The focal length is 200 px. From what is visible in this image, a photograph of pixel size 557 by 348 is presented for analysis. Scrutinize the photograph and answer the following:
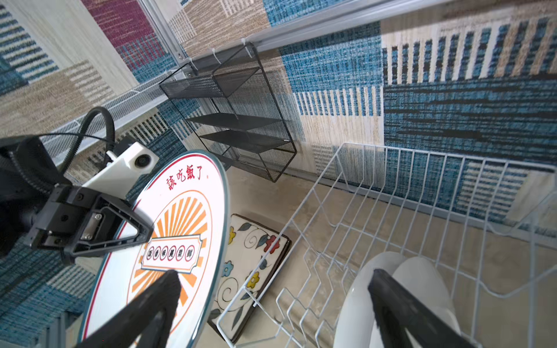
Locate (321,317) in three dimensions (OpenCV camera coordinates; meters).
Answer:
(0.086, 0.252, 0.364)

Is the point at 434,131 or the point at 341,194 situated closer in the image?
the point at 434,131

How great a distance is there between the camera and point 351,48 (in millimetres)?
358

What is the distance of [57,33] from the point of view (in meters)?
0.50

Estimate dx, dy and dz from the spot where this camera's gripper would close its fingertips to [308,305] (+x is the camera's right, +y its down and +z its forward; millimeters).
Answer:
(63, 190, 284)

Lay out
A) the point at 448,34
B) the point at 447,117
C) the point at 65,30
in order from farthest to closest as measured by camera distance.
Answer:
the point at 65,30 > the point at 447,117 > the point at 448,34

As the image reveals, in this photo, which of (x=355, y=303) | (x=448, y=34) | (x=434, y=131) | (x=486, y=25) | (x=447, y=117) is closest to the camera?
(x=355, y=303)

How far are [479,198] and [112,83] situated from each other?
3.159 ft

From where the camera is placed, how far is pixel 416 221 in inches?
16.59

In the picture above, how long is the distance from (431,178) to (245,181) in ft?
1.84

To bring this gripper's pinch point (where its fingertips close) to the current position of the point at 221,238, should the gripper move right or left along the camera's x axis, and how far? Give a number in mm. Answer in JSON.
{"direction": "left", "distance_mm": 41}

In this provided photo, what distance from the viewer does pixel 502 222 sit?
0.37 m

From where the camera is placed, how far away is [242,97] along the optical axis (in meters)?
0.65

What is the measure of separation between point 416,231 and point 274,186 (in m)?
0.41

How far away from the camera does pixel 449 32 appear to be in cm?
26.9

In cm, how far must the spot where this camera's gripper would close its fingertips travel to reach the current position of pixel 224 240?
6.1

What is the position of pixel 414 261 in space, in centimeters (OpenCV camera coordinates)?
(16.8, 10.0, 23.6)

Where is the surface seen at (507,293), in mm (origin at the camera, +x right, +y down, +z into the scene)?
(357, 174, 300)

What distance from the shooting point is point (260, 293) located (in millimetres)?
374

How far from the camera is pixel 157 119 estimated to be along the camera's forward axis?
2.282ft

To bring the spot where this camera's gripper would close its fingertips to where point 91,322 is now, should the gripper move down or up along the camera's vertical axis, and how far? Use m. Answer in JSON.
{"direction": "down", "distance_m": 0.088}

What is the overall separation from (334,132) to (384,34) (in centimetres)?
22.3

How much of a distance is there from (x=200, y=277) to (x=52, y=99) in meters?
0.69

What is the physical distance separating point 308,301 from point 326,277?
5.7 cm

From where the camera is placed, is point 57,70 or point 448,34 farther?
point 57,70

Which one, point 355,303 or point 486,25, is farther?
point 486,25

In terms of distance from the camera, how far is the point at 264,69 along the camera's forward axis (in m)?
0.51
